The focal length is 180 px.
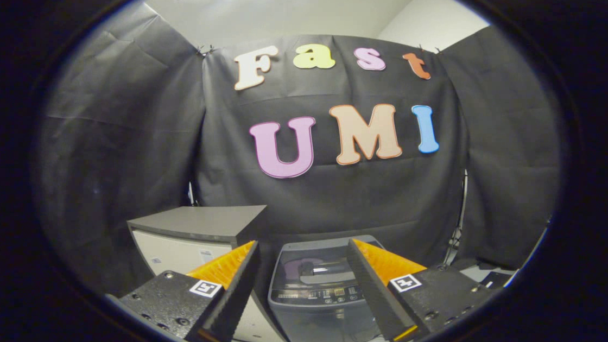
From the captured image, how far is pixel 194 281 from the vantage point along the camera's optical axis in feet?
0.200

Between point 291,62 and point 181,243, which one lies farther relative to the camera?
point 291,62

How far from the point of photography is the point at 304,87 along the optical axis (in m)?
0.311

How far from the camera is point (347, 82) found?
31.3 cm

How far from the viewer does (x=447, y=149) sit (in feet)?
0.999

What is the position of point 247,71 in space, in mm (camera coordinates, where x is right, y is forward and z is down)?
(-123, 318, -248)

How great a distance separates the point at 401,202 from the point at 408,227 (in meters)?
0.070

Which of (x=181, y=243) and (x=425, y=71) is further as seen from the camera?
(x=425, y=71)

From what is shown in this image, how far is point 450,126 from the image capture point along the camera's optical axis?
306 millimetres

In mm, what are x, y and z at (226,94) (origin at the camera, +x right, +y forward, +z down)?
(-164, 316, -185)

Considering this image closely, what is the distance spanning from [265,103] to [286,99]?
0.041 meters

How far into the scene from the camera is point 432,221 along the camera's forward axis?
1.018ft

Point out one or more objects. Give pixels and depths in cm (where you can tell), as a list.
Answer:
- black cloth wall [116, 147]
- washing machine [317, 294]
- white cabinet [192, 245]: 13.3 cm

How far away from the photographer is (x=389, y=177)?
1.009ft

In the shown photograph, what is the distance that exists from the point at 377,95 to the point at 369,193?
22.3 centimetres

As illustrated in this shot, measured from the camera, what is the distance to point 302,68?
0.320 meters

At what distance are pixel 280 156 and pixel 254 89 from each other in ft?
0.545
